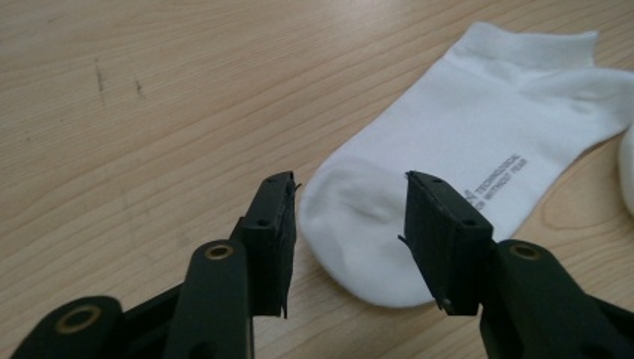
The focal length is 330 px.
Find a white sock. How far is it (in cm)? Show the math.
Location: (513, 103)
Edge pixels: (407, 92), (523, 219)
Apparent span = √((523 - 407)² + (219 - 92)²) = 172 px
Physical span ≈ 8.4 cm
Depth = focal length · physical span / apparent span = 330 · 8.4 / 172 = 16.1 cm
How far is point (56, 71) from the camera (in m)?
0.197
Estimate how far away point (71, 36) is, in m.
0.210
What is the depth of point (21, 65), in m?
0.201
